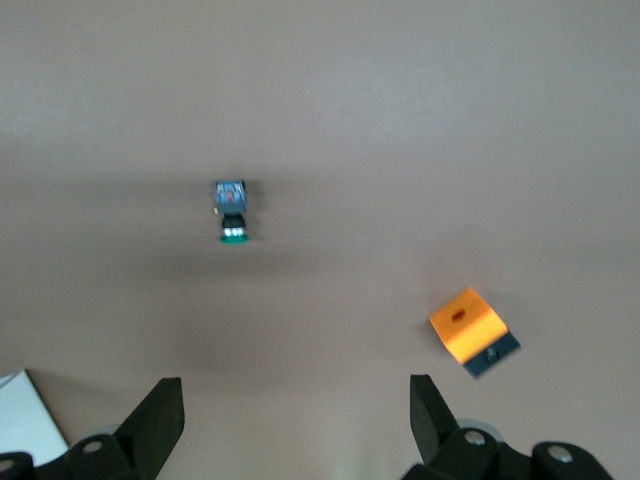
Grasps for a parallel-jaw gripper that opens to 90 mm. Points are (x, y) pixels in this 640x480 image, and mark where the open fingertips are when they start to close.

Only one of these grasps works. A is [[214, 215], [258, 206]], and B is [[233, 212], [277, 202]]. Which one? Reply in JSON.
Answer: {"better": "A", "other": "finger_hits_object"}

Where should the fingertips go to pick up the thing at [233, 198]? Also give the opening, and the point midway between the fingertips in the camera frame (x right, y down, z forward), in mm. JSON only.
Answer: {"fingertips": [[213, 212], [257, 208]], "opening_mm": 56, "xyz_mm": [-110, -39, 491]}

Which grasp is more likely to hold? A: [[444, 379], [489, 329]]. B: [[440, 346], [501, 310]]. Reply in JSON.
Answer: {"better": "B", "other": "finger_hits_object"}

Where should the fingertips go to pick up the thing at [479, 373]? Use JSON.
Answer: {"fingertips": [[446, 355], [504, 314]]}

